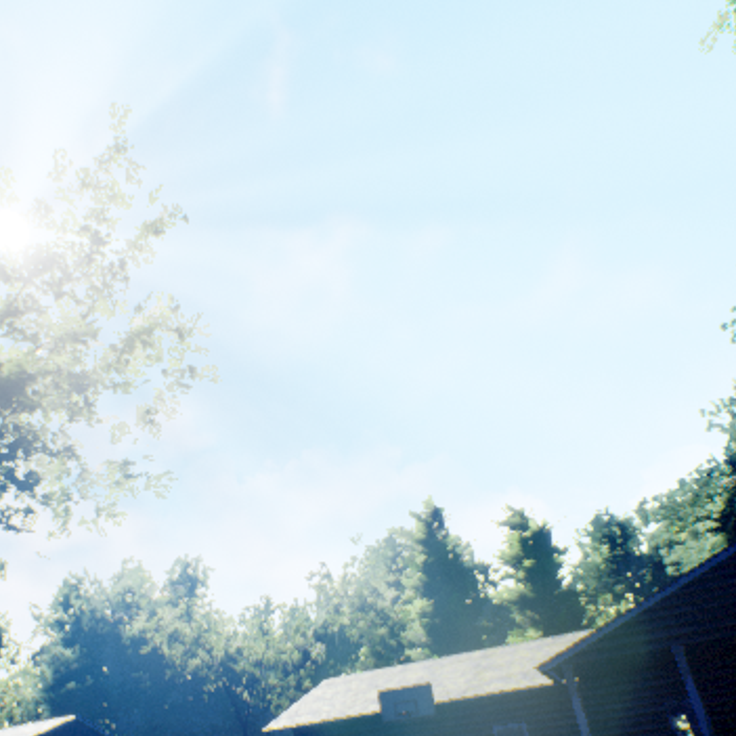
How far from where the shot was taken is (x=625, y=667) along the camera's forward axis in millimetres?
18894

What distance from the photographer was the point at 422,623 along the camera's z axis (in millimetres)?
52995

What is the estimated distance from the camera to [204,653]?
63501 millimetres

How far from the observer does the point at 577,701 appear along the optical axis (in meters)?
16.1

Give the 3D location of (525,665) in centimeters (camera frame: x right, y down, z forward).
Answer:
(529, 1031, 2246)

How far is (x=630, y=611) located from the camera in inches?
641

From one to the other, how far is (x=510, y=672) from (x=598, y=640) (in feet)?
21.3

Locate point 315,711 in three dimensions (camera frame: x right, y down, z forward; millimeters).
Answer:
(-1901, 12522, 22521)

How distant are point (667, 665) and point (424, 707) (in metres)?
7.17

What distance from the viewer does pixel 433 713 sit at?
20.1 metres

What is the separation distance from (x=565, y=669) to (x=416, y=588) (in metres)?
42.5

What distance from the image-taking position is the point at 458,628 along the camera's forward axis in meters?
53.7

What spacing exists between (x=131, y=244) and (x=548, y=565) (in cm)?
4899

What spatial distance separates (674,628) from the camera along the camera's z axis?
16310 millimetres

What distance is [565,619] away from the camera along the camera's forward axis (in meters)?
56.4

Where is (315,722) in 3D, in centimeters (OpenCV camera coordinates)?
(-180, 1221, 2126)
